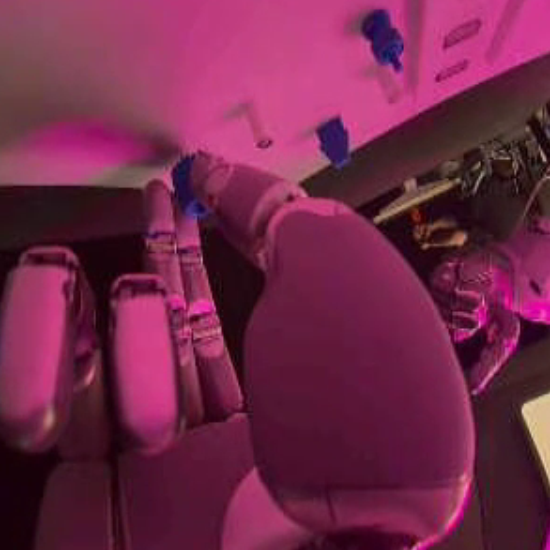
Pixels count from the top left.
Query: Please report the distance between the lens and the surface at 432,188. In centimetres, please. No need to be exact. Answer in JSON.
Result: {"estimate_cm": 131}
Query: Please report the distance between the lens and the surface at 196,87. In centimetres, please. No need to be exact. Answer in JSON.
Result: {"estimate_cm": 9}
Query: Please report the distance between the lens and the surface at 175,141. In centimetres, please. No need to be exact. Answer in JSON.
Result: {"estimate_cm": 11}
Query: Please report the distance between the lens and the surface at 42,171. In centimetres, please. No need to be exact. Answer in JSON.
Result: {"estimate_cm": 8}
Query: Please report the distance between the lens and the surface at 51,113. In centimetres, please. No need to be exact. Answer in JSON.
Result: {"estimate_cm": 6}
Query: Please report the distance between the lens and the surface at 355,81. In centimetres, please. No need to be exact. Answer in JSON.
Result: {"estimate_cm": 12}
